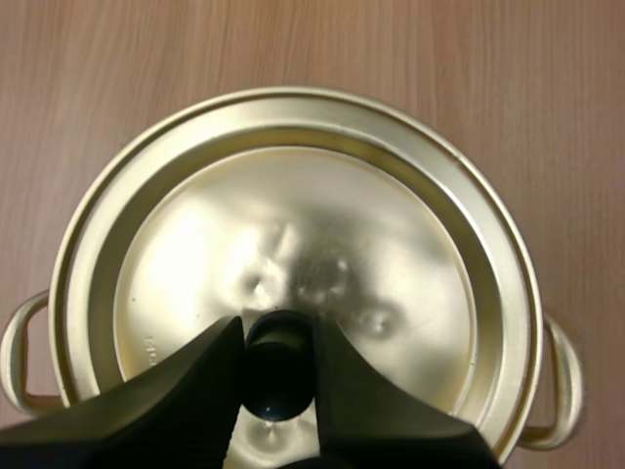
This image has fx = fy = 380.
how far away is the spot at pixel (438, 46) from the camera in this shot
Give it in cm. ~24.1cm
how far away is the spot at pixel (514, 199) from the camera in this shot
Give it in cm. ~22.5cm
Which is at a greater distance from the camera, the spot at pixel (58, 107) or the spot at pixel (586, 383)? the spot at pixel (58, 107)
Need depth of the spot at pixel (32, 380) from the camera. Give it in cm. ~23.7cm
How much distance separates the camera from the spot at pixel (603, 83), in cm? ~22.8cm
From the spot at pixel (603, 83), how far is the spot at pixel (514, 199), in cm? ~9.1cm
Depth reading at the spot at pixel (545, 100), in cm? ~23.0cm
